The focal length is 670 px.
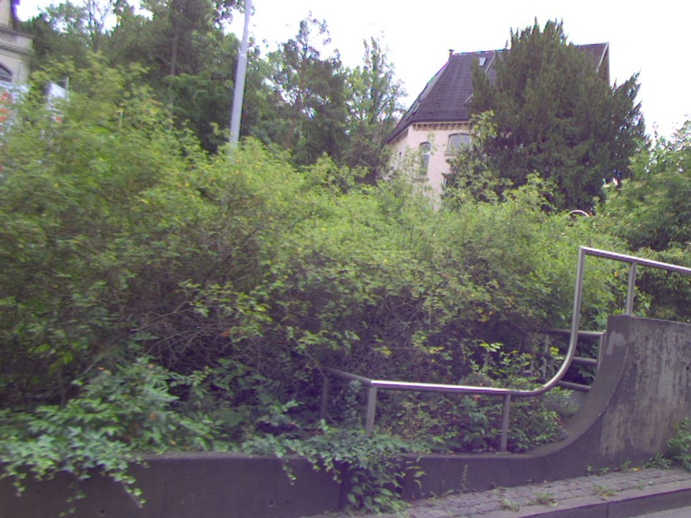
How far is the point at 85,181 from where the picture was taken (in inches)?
245

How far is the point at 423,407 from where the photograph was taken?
5.51m

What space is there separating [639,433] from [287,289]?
3180 millimetres

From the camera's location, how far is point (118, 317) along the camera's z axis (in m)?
5.03

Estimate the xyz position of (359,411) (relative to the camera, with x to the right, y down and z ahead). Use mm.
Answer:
(122, 1202, 5469)

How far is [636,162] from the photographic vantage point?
37.2ft

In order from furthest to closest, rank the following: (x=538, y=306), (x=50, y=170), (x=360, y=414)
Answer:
(x=538, y=306) → (x=360, y=414) → (x=50, y=170)

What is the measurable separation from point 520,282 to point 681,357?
1.58 metres

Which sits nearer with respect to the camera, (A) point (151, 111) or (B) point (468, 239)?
(A) point (151, 111)

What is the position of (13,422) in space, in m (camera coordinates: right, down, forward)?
(-2.42, 1.18, 5.36)

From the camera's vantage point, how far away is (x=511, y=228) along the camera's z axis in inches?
238

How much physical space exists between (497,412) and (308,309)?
1793mm

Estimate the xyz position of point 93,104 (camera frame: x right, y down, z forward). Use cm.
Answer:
(-196, -116, 582)

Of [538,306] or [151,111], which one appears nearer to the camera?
[151,111]

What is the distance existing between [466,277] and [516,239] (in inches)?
23.7

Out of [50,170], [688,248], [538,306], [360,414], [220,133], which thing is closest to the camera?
[50,170]

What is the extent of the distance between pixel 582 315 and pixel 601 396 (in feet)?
10.4

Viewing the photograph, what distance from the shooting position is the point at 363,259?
5383 millimetres

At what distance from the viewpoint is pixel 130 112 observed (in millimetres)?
5666

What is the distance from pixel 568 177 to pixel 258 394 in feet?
82.0

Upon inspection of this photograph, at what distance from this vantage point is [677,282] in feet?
29.7

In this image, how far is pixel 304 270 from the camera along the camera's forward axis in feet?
16.5

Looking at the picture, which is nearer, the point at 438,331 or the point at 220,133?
the point at 438,331
